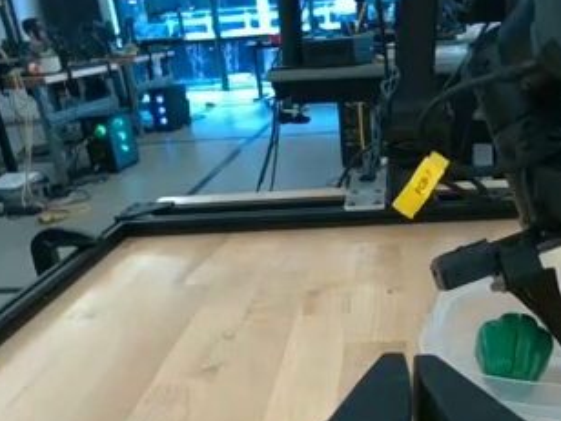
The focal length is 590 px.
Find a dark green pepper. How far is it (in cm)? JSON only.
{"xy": [514, 343], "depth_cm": 37.1}
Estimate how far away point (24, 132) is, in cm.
374.0
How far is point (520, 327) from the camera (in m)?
0.38
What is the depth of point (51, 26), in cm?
394.9
